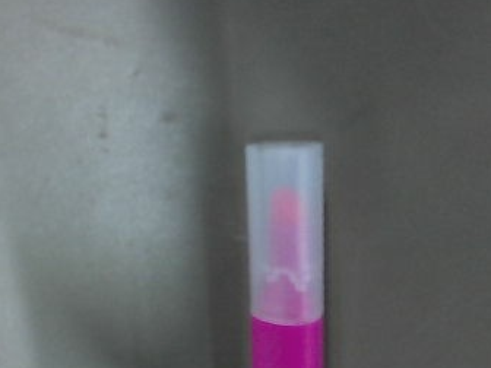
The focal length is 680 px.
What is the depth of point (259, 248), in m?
0.137
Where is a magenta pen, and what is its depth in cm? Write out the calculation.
Position in the image: (282, 170)
Edge pixels: (252, 358), (322, 358)
Span in the image = 322 - 252 = 70 px
Physical span ≈ 1.5 cm
Depth = focal length * physical span / span in the image = 680 * 1.5 / 70 = 14.6 cm
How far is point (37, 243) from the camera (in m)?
0.154
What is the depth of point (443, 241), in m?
0.155
